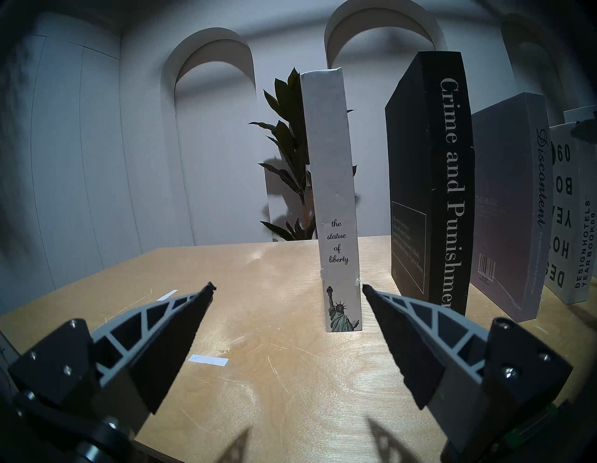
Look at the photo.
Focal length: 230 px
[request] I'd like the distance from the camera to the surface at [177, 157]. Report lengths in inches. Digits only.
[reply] 71.1
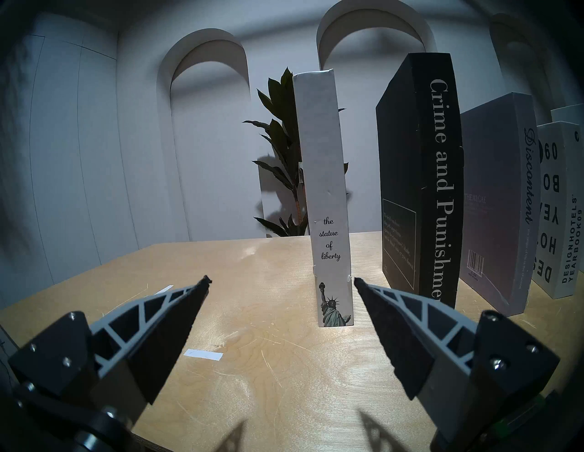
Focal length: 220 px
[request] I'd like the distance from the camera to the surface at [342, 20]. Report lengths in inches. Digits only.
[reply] 55.5
